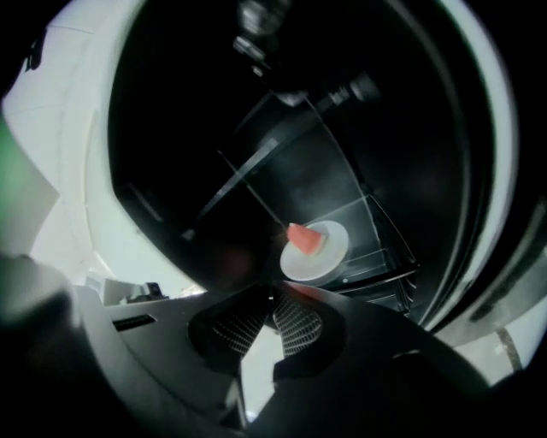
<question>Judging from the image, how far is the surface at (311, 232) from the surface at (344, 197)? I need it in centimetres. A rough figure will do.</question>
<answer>18</answer>
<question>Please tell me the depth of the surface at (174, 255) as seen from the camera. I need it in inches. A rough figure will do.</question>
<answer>7</answer>
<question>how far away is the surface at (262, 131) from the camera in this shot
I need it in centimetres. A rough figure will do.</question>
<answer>29</answer>
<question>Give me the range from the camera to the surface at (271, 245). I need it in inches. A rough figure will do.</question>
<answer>16</answer>
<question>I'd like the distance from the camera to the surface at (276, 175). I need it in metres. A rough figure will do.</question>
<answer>0.36</answer>
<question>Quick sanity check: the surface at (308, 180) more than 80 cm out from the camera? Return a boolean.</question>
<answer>false</answer>
